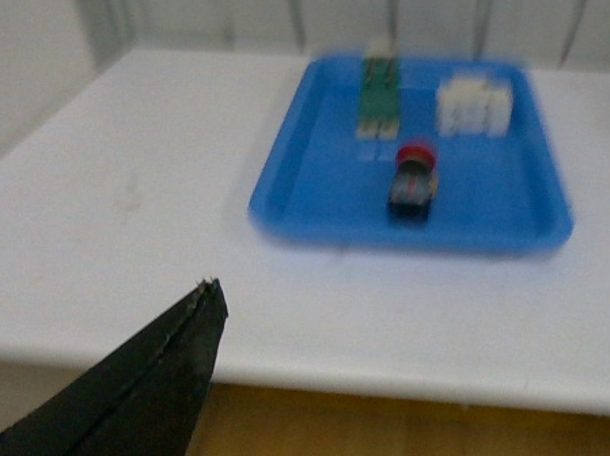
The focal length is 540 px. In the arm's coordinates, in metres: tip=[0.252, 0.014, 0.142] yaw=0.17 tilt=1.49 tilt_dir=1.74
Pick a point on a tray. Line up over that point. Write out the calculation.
Tray: pixel (307, 194)
Spot straight below the gripper: below the picture
Error right in the picture ≈ -0.076 m
Error up in the picture ≈ 0.327 m
Picture right, in the arm's axes = (cos(yaw), sin(yaw)) = (cos(0.17), sin(0.17)) = (0.986, 0.169)
Picture up, in the arm's axes = (-sin(yaw), cos(yaw)) = (-0.169, 0.986)
Move = error right × picture right + error up × picture up = -0.076 × (0.986, 0.169) + 0.327 × (-0.169, 0.986) = (-0.130, 0.310) m
Goal = tip + move = (0.252, 0.014) + (-0.130, 0.310) = (0.122, 0.324) m
Length of the move = √((-0.130)² + 0.310²) = 0.336 m
Lined up already (within 0.02 m)? 0.336 ≥ 0.02, so no
